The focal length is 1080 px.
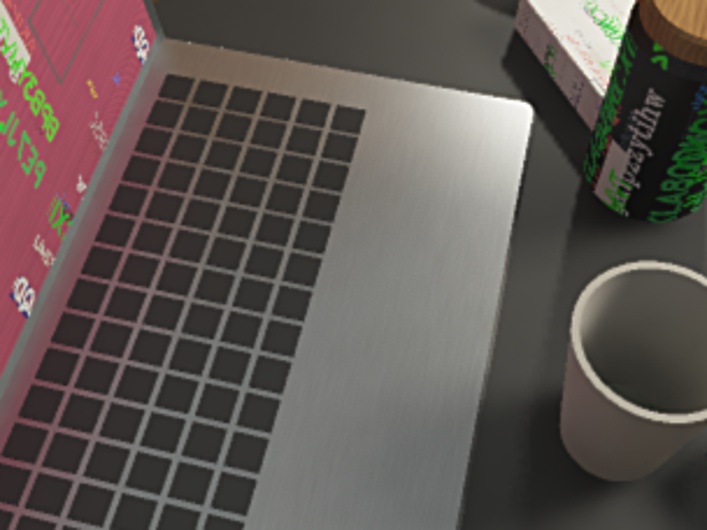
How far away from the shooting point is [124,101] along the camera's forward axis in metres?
0.560

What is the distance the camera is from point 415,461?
1.540ft

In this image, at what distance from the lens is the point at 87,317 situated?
0.503 metres

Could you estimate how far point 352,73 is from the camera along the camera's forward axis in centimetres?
58.5

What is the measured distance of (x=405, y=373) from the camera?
49.1cm

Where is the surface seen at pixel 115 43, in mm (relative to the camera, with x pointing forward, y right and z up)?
(541, -121, 112)

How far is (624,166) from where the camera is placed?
51.8 centimetres

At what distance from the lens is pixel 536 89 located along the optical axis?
1.953 feet

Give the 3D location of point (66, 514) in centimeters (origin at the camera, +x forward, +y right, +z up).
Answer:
(45.5, -12.1, -10.5)

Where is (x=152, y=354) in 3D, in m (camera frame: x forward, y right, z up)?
(0.493, -0.092, -0.041)

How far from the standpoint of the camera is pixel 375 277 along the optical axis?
1.696 ft

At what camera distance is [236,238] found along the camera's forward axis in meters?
0.528
